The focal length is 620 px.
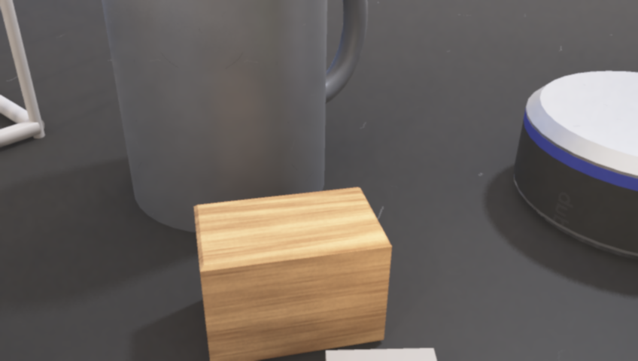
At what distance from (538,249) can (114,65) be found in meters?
0.148

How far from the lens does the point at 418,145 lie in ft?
0.860

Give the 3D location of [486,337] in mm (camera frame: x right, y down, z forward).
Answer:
(45, 42, 166)

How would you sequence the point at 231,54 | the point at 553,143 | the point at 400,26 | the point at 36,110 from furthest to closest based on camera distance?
1. the point at 400,26
2. the point at 36,110
3. the point at 553,143
4. the point at 231,54

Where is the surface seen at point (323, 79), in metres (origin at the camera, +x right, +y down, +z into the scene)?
(0.001, -0.034, 0.206)

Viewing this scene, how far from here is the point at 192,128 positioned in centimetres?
18.6

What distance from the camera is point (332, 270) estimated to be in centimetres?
14.8

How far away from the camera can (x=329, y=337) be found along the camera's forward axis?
0.159m

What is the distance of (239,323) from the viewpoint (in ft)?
0.491

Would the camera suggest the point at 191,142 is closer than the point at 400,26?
Yes

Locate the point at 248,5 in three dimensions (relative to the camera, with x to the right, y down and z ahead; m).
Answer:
(-0.019, -0.048, 0.170)

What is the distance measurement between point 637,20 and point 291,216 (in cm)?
37.1

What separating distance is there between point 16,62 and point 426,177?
169 mm

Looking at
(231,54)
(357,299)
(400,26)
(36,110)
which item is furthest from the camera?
(400,26)

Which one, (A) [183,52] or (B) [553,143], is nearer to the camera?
(A) [183,52]

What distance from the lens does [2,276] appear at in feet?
0.610

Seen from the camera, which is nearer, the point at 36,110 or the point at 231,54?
the point at 231,54

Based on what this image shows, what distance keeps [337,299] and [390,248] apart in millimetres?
19

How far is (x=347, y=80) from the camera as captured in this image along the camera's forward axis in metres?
0.257

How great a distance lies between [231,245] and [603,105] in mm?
143

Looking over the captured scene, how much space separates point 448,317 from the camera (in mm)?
173

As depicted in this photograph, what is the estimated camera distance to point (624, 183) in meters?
0.183

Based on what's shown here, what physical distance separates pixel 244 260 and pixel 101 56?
0.835 feet
